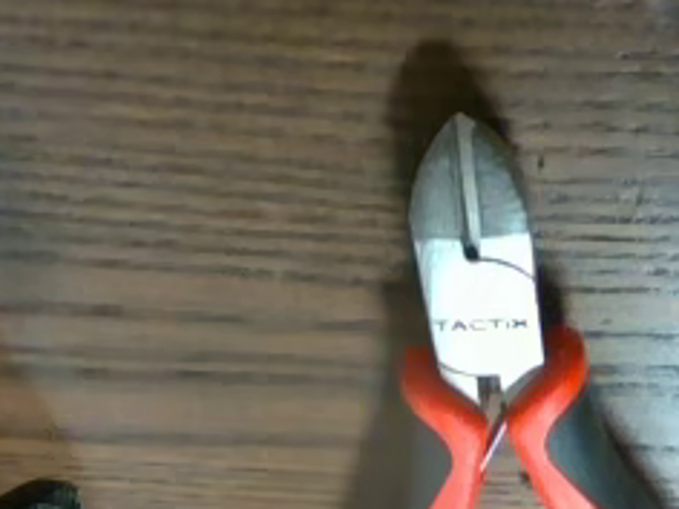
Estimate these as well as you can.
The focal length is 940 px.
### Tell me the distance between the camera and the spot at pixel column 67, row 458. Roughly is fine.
0.14 m.

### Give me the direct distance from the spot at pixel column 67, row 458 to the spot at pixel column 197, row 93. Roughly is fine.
0.06 m.

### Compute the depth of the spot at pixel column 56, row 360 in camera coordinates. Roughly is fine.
0.13 m.

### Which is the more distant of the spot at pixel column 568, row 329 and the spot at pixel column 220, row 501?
The spot at pixel column 220, row 501.

